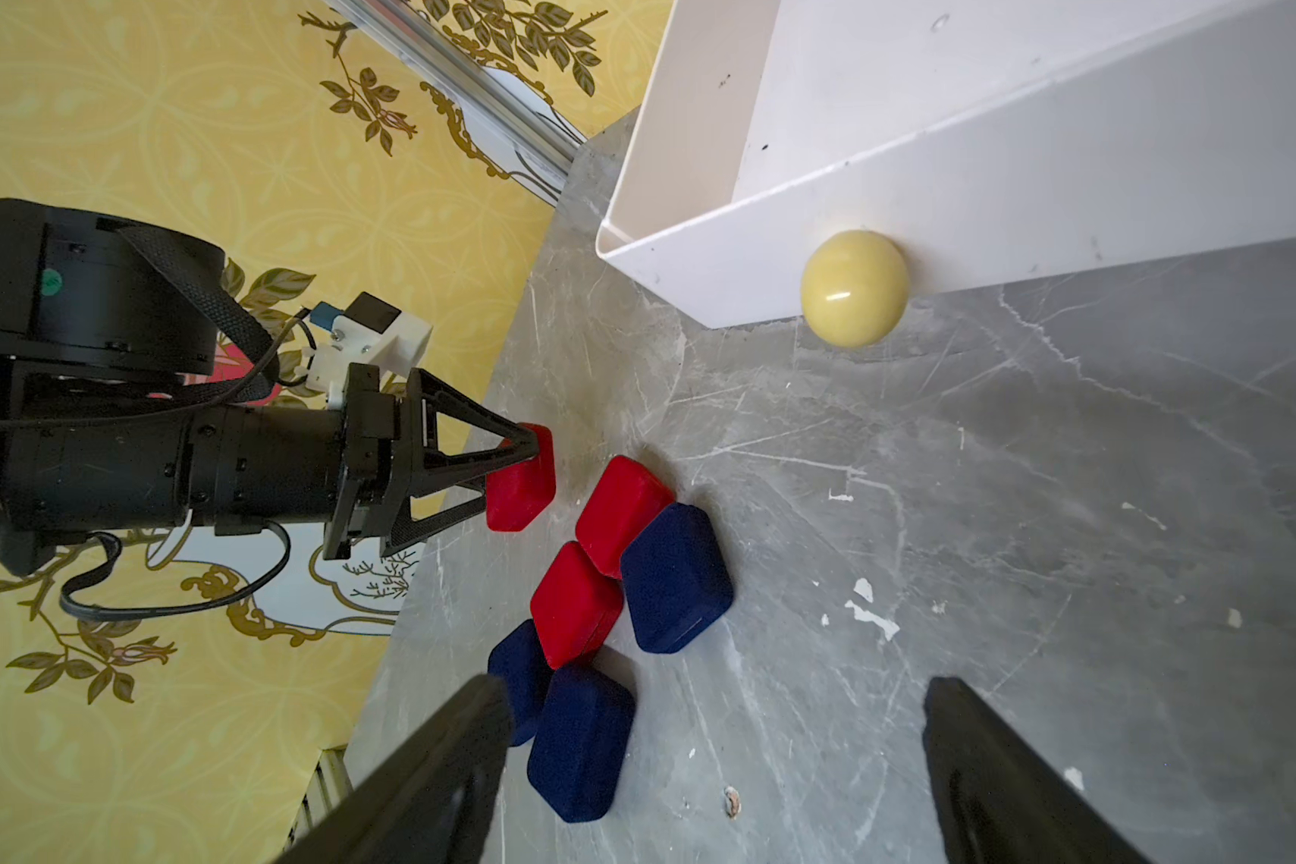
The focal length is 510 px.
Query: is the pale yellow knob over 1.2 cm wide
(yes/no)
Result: yes
